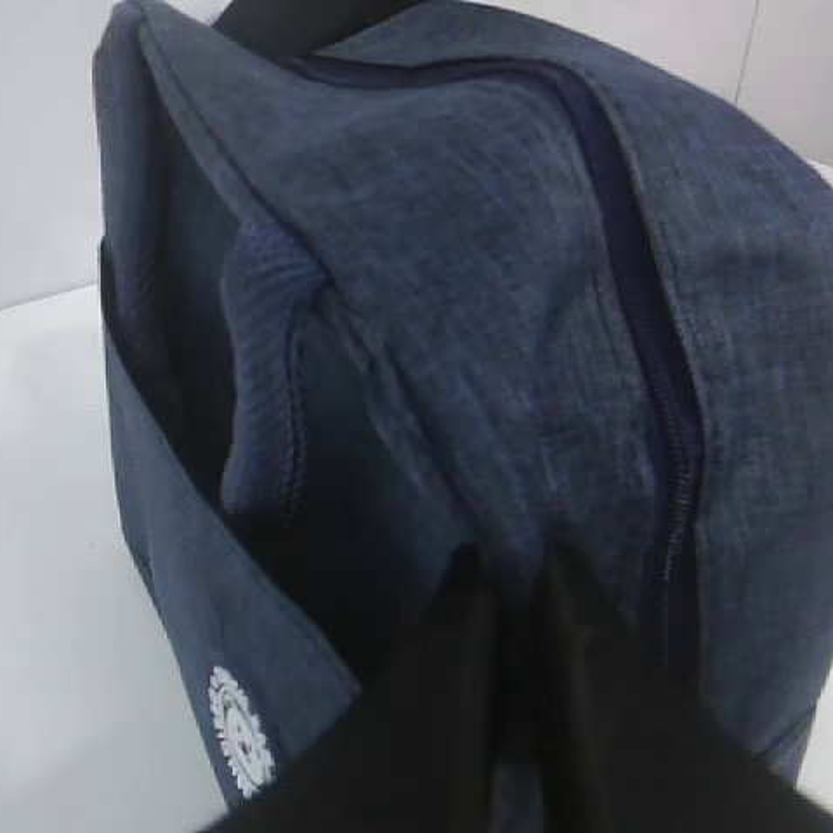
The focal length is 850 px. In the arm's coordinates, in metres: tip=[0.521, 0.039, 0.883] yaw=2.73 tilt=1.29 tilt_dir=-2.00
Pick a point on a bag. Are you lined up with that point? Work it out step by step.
Bag: at (457, 278)
Where the gripper would land if lowered straight down: (518, 613)
Gap right in the picture ≈ -0.011 m
Gap up in the picture ≈ 0.025 m
Picture right, in the arm's axes = (cos(yaw), sin(yaw)) = (cos(2.73), sin(2.73)) = (-0.916, 0.400)
Picture up, in the arm's axes = (-sin(yaw), cos(yaw)) = (-0.400, -0.916)
Move = gap right × picture right + gap up × picture up = -0.011 × (-0.916, 0.400) + 0.025 × (-0.400, -0.916) = (0.000, -0.027) m
Target = tip + move = (0.521, 0.039) + (0.000, -0.027) = (0.521, 0.012) m
Length of the move = √(0.000² + (-0.027)²) = 0.027 m
Lined up (within 0.02 m)? 0.027 ≥ 0.02, so no
